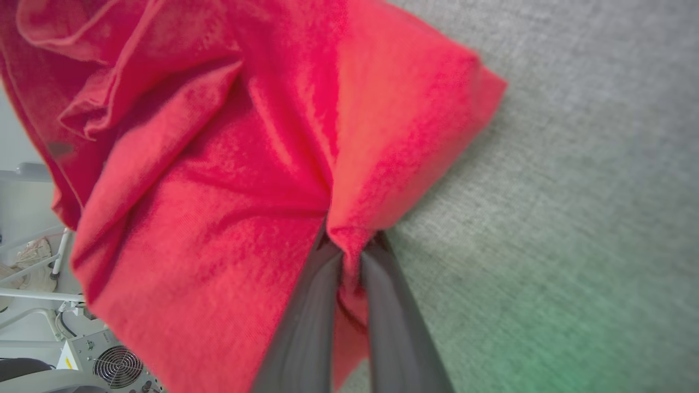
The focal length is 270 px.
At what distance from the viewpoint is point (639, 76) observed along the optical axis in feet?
0.186

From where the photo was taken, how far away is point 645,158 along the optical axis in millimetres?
57

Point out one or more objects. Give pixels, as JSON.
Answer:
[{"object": "fan", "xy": [111, 366]}, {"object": "red cloth", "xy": [218, 179]}]
